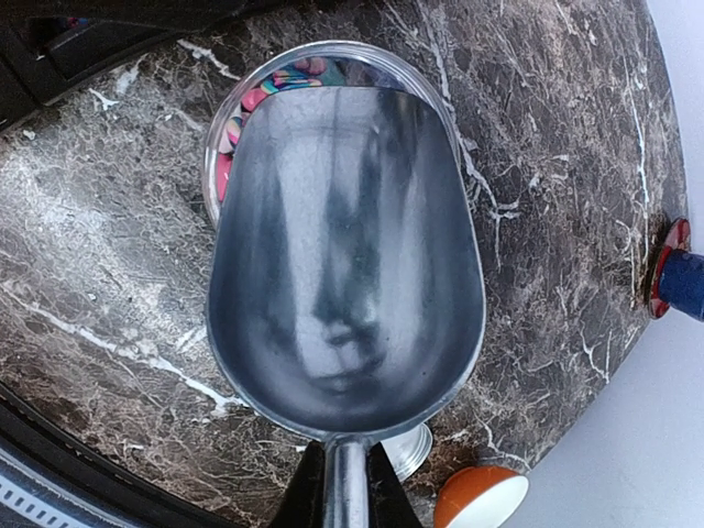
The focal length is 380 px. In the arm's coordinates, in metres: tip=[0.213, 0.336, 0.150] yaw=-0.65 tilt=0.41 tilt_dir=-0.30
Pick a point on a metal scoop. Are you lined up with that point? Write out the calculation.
Metal scoop: pixel (345, 296)
Spot straight below the gripper: (253, 289)
Error right in the picture ≈ -0.001 m
Error up in the picture ≈ 0.049 m
Picture right, in the arm's axes = (cos(yaw), sin(yaw)) = (cos(-0.65), sin(-0.65)) = (0.796, -0.605)
Picture up, in the arm's axes = (-sin(yaw), cos(yaw)) = (0.605, 0.796)
Move = error right · picture right + error up · picture up = -0.001 · (0.796, -0.605) + 0.049 · (0.605, 0.796) = (0.029, 0.040) m
New position = tip + move = (0.213, 0.336) + (0.029, 0.040) = (0.242, 0.376) m
Distance to move = √(0.029² + 0.040²) = 0.049 m
Lined up (within 0.02 m)? 0.049 ≥ 0.02, so no
